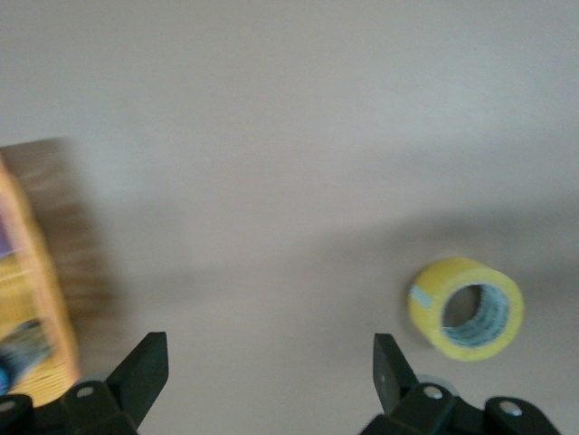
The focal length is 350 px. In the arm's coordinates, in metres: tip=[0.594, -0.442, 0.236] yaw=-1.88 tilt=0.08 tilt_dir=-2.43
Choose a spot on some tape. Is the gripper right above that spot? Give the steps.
Tape: pixel (487, 333)
Where the gripper would land: (268, 249)
Gap right in the image ≈ 0.246 m
Gap up in the image ≈ -0.099 m
Image right, in the arm's axes = (cos(yaw), sin(yaw)) = (cos(-1.88), sin(-1.88)) = (-0.304, -0.953)
Image up, in the arm's axes = (-sin(yaw), cos(yaw)) = (0.953, -0.304)
Move = gap right × image right + gap up × image up = 0.246 × (-0.304, -0.953) + (-0.099) × (0.953, -0.304) = (-0.169, -0.204) m
Target = tip + move = (0.594, -0.442) + (-0.169, -0.204) = (0.425, -0.646) m
Distance to move = √((-0.169)² + (-0.204)²) = 0.265 m
Lined up (within 0.02 m)? 0.265 ≥ 0.02, so no
